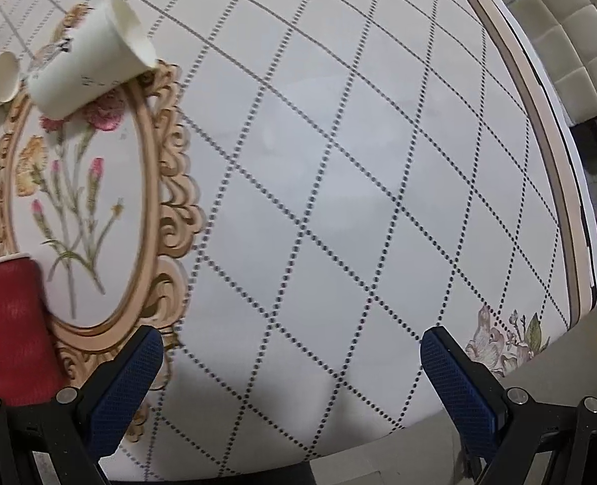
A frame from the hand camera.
<question>Under 20 inches from the camera, the spot at column 66, row 129? Reply YES or NO.</question>
<answer>YES</answer>
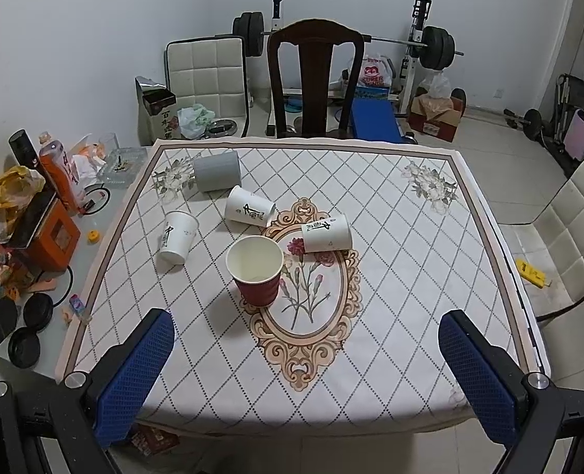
<question>Under 10 inches from the camera, the spot at column 286, row 372? Reply YES or NO.</question>
<answer>NO</answer>
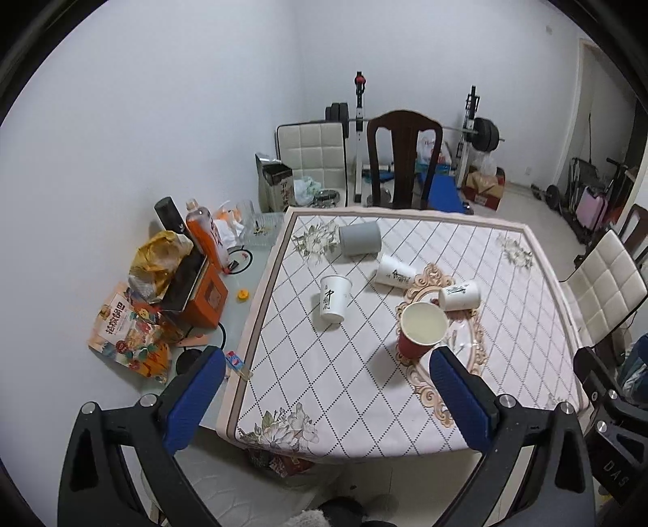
<question>Under 40 inches from the camera, the spot at column 529, row 221? Reply YES or NO.</question>
<answer>NO</answer>
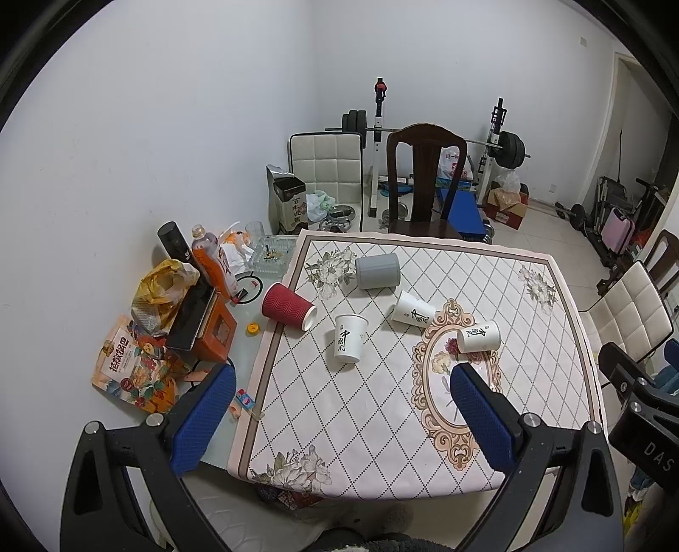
<question>Under 200 inches from the camera, the spot at column 469, row 176? Reply YES or NO.</question>
<answer>YES</answer>
